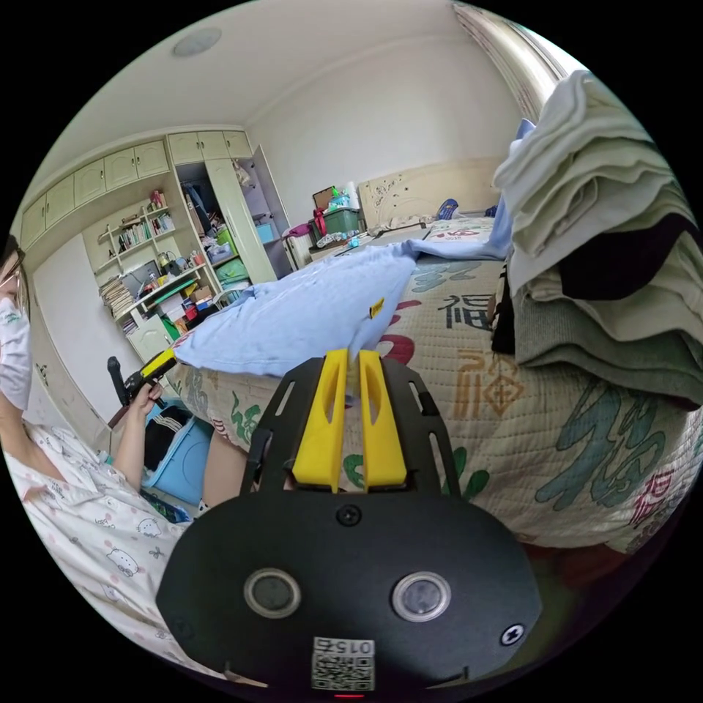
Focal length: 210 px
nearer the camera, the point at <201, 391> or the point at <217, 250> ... the point at <201, 391>
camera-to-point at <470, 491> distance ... 0.4 ft
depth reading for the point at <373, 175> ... 5.9 ft
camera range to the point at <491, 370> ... 0.5 ft
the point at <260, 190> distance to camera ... 7.9 ft
